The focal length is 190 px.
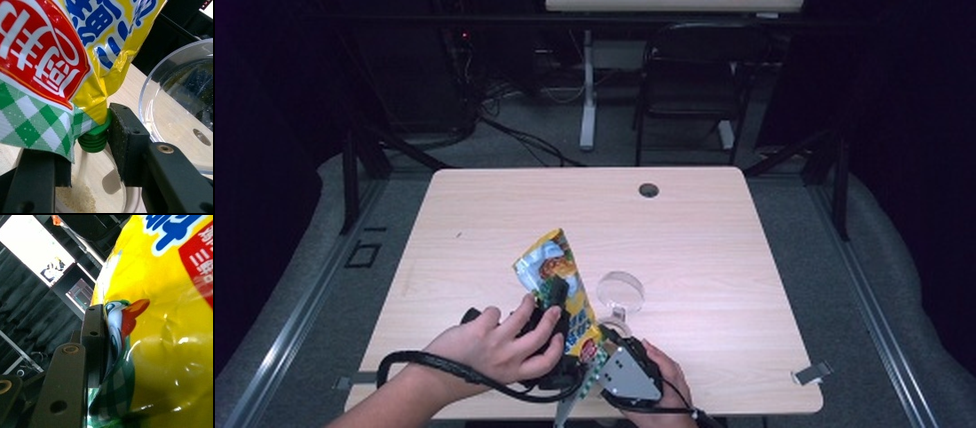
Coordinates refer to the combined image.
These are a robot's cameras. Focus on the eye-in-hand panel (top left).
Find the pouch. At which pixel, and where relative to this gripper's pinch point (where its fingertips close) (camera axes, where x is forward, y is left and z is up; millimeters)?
(20,66), offset (-60, 14, 18)

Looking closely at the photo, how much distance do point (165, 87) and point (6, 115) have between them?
12.6 centimetres

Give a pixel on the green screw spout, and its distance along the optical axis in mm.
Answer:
[93,137], 92 mm

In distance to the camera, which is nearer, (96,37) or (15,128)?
(15,128)

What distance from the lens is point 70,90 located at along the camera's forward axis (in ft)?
0.24

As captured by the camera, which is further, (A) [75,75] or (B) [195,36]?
(B) [195,36]

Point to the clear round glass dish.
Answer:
[206,106]

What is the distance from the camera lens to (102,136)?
95 millimetres

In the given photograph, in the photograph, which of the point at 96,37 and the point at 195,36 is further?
the point at 195,36

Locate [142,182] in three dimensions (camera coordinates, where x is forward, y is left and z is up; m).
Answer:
(0.082, -0.014, -0.031)

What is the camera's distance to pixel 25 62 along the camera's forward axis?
0.175ft

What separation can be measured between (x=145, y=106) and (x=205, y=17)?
1616 mm

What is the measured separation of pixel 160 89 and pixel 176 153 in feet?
0.28

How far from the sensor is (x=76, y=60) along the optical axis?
7.0 centimetres

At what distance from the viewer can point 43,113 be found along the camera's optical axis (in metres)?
0.06

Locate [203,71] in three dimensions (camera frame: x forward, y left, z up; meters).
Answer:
(0.139, -0.063, 0.023)

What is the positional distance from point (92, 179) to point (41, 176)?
180mm

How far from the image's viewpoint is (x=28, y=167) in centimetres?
5.9

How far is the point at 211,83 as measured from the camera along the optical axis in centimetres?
13.8

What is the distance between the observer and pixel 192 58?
5.47 inches
